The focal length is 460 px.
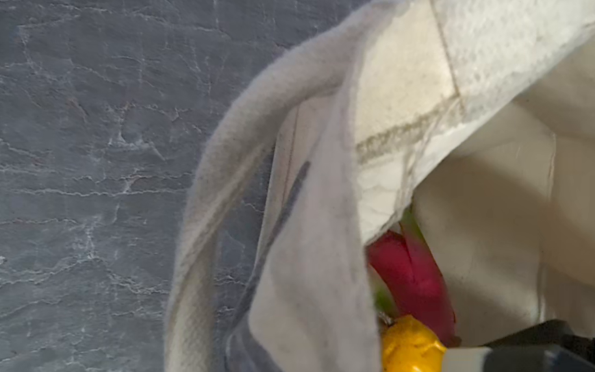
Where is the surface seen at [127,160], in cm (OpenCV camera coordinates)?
(-11.0, -1.5, 33.3)

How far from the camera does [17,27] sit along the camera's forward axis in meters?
0.338

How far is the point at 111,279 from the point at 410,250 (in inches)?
7.51

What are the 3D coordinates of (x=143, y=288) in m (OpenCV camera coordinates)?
(-0.096, 0.063, 0.317)

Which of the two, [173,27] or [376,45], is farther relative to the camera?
[173,27]

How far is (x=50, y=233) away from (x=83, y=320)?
54 mm

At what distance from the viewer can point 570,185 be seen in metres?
0.282

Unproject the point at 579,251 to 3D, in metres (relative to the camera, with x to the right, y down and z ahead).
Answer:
(0.186, 0.040, 0.278)

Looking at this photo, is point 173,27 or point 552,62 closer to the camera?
point 552,62

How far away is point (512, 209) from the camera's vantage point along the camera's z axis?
1.050 ft

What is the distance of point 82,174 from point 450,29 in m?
0.289

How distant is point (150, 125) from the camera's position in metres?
0.342

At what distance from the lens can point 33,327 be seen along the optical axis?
0.299 metres

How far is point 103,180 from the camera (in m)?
0.327

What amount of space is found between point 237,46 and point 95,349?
8.67 inches

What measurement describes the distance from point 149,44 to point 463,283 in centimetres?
28.1

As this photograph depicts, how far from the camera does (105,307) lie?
310 millimetres

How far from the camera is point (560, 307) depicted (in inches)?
11.63

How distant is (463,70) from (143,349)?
0.912ft

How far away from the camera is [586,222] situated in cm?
27.0
